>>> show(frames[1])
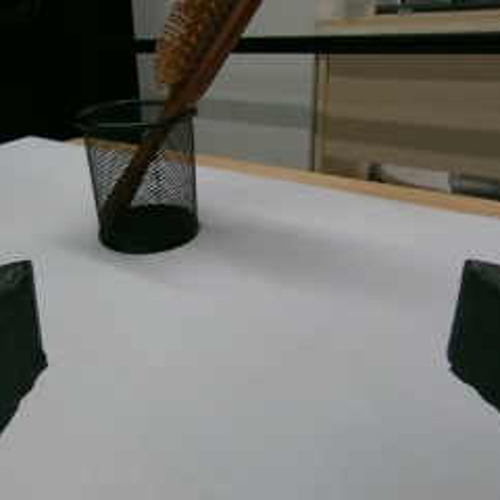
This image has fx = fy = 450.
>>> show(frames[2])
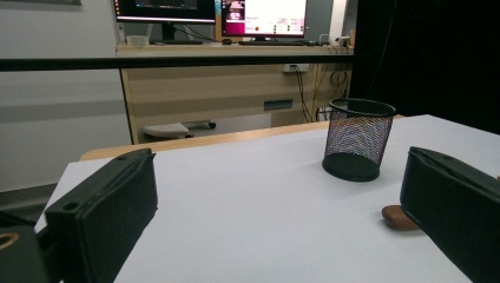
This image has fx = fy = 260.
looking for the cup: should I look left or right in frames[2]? right
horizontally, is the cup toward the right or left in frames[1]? left
